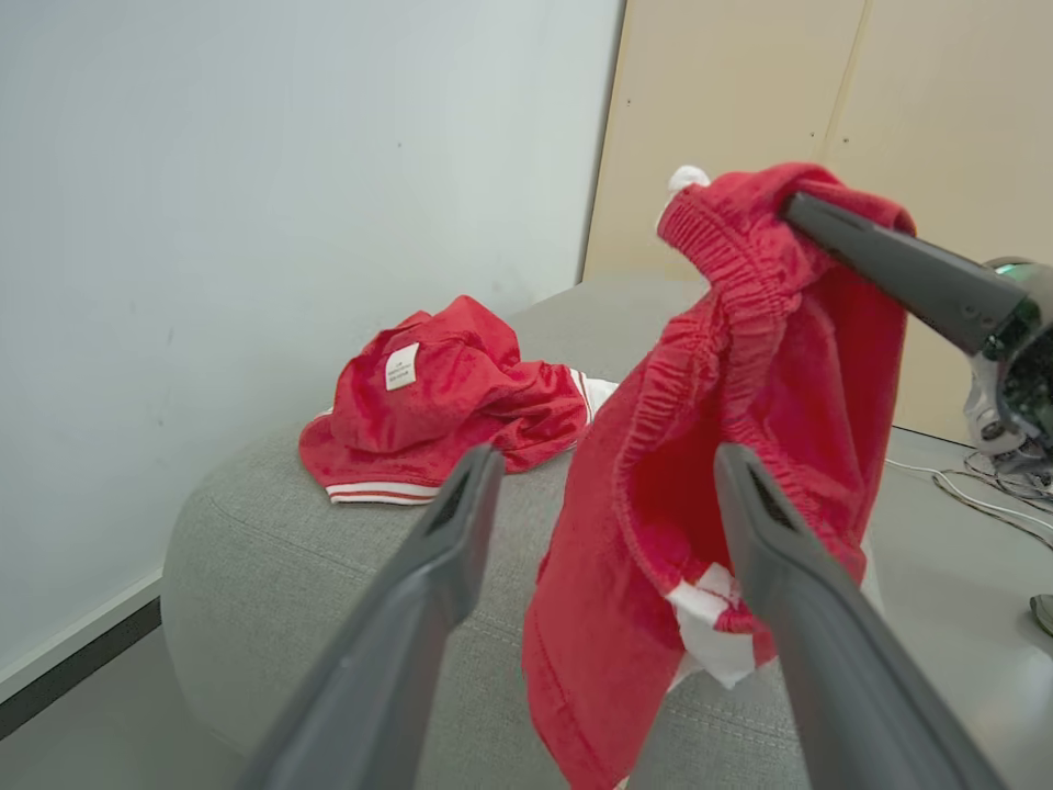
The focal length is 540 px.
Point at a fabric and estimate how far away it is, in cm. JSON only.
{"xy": [441, 393], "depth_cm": 36.6}
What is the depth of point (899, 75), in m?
1.26
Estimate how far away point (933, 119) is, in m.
1.27
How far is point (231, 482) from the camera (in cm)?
39.6
